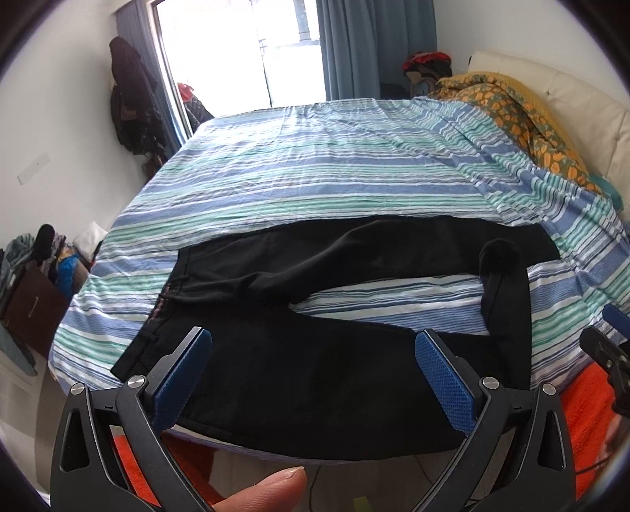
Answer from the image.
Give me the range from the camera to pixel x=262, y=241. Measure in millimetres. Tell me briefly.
The distance between the lens and pixel x=262, y=241 is 503 mm.
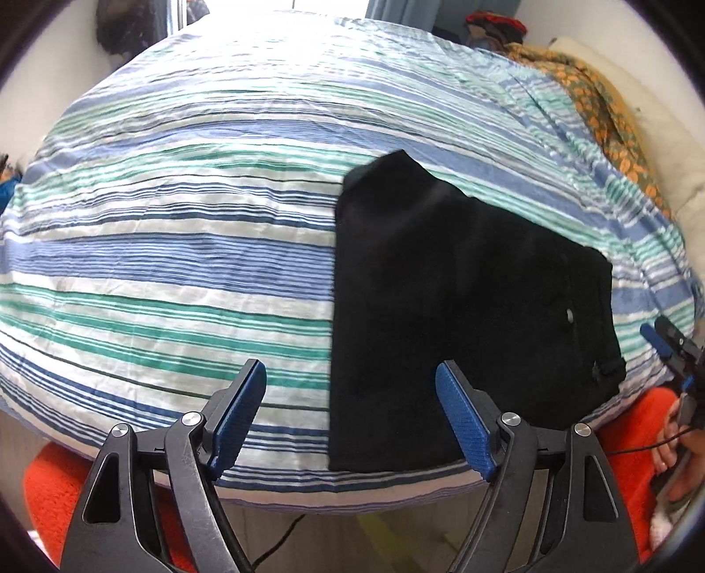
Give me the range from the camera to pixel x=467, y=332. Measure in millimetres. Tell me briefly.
The distance between the lens and pixel x=467, y=332 is 187 mm.
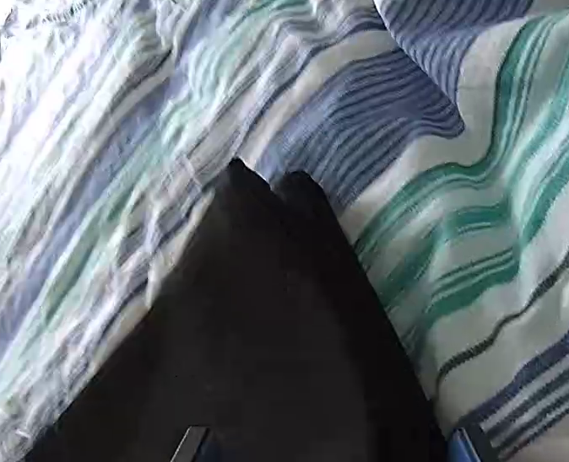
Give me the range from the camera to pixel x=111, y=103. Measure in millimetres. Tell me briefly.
The distance between the lens and pixel x=111, y=103 is 431 mm.
